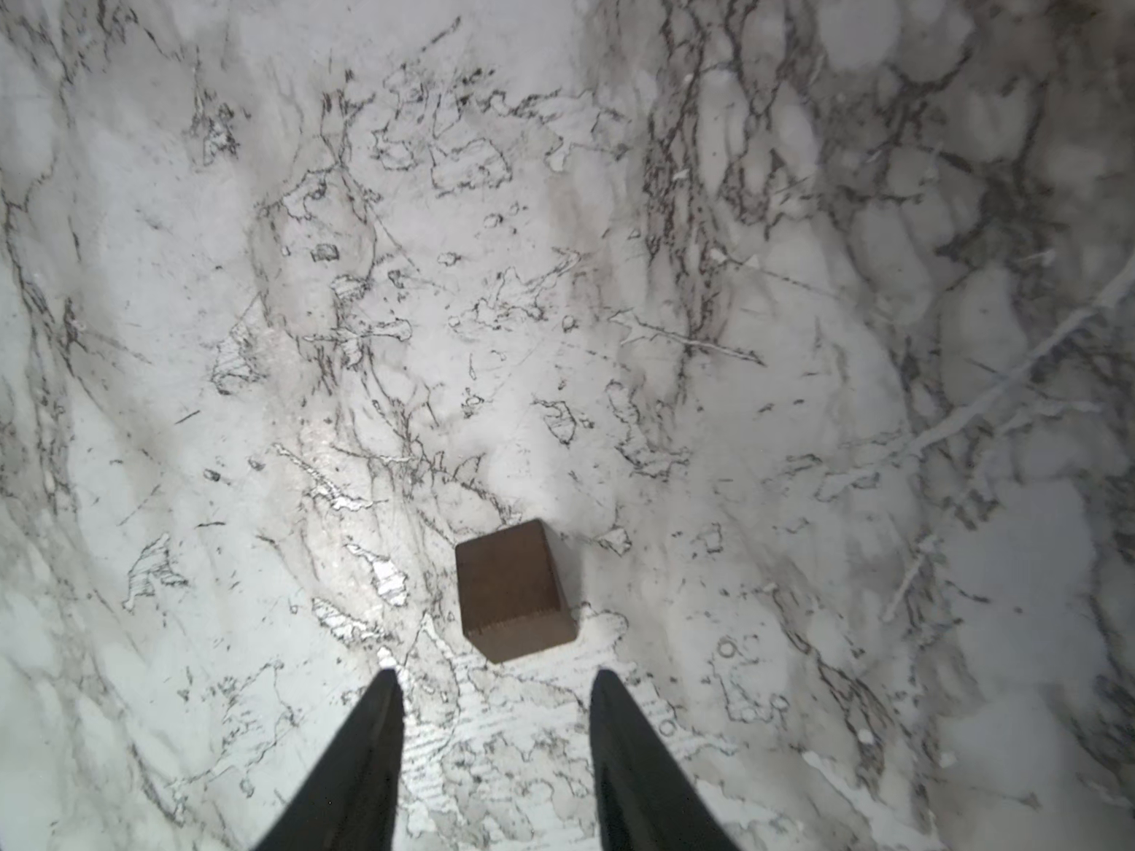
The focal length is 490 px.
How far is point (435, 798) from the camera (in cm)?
16.7
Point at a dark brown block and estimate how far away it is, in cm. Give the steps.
Pixel: (516, 621)
Opposite edges: (460, 610), (556, 579)
Span in pixels = √((556 − 460)² + (610 − 579)²) = 101 px
Actual span ≈ 3.0 cm
Depth = focal length × actual span / span in pixels = 490 × 3.0 / 101 = 14.6 cm
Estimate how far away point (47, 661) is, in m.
0.18
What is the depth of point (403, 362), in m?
0.16
